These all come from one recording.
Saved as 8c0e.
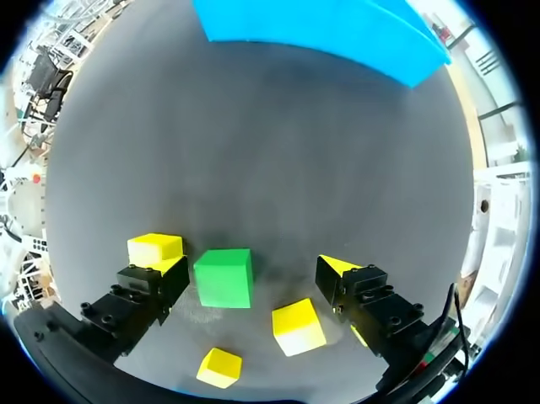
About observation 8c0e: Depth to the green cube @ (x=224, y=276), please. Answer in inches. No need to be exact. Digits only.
3
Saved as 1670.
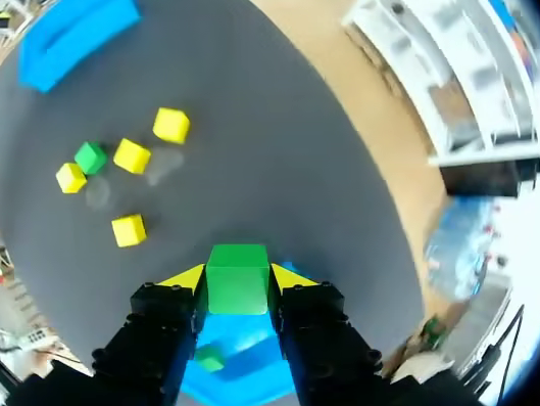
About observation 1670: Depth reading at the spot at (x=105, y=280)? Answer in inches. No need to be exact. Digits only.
9
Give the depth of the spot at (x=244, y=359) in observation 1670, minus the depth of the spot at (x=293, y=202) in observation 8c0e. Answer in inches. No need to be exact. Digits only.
6
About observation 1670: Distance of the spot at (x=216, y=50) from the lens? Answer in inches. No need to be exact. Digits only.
9
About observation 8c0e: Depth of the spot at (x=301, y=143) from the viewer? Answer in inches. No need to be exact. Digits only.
4
